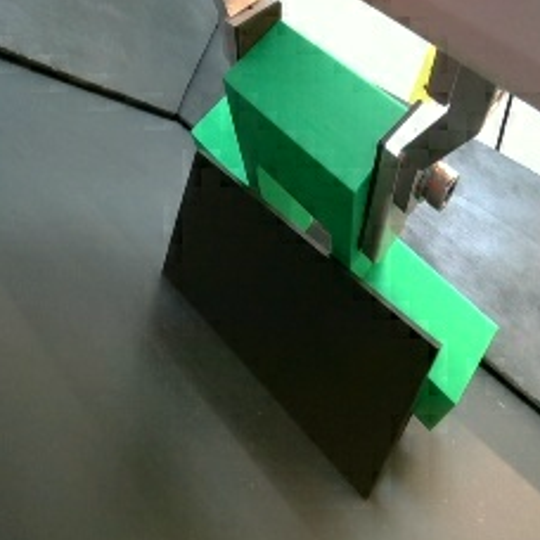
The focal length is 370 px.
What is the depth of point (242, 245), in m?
0.157
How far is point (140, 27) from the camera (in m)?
0.459
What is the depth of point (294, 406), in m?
0.144
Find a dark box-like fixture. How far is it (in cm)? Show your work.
Location: (290, 349)
Opposite edges: (176, 226), (404, 426)
Apparent size = √((404 − 176)² + (426 − 226)²) = 303 px
Physical size ≈ 11.7 cm
Depth = focal length × physical size ÷ apparent size = 370 × 11.7 ÷ 303 = 14.3 cm
